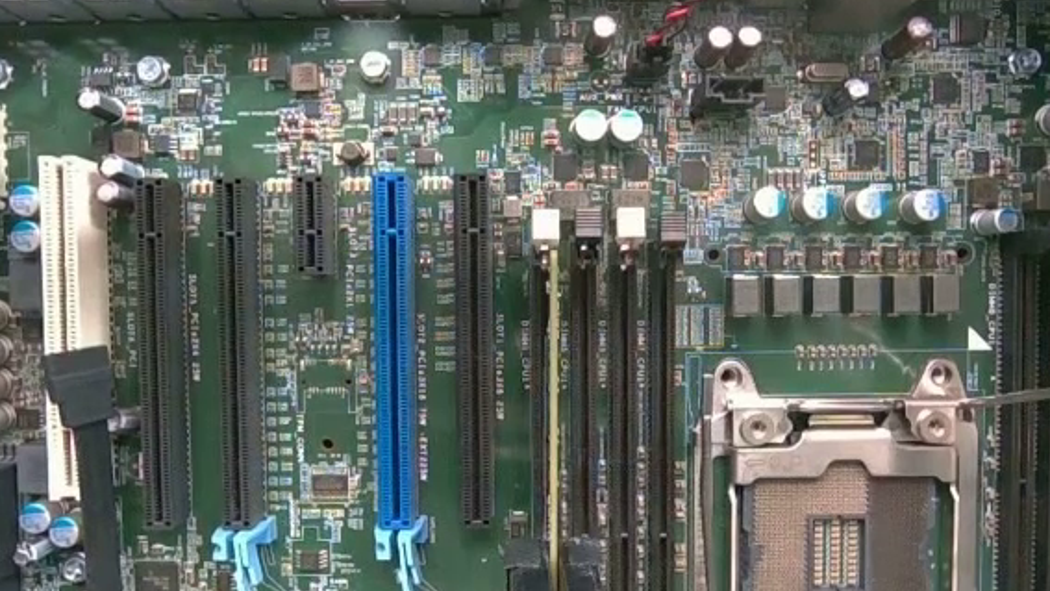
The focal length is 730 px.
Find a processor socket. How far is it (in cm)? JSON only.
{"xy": [843, 530], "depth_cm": 19.2}
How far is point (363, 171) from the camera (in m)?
0.192
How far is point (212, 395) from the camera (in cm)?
19.4
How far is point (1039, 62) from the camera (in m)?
0.191
